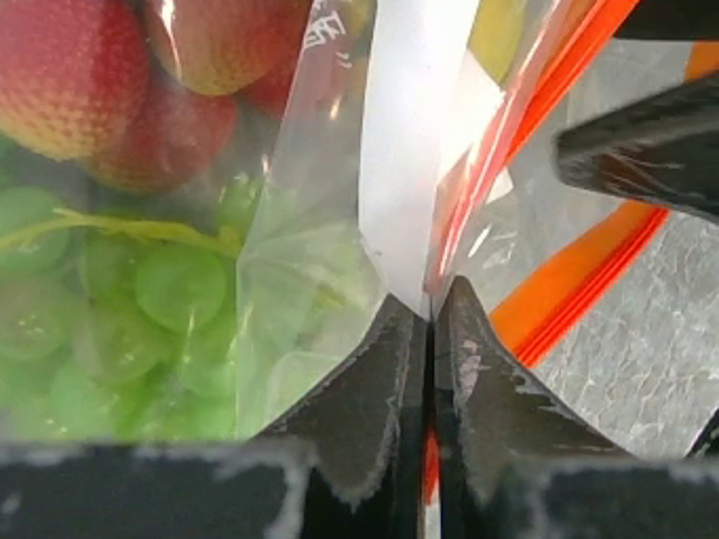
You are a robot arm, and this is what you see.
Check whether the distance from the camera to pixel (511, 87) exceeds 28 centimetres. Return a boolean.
False
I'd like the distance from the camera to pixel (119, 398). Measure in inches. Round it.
About 8 inches.
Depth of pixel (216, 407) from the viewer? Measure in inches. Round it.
About 8 inches.
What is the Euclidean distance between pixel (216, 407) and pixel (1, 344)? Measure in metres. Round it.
About 0.05 metres.
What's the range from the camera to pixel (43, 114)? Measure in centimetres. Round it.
About 18 centimetres.
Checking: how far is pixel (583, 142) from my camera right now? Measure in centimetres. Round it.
About 15 centimetres.
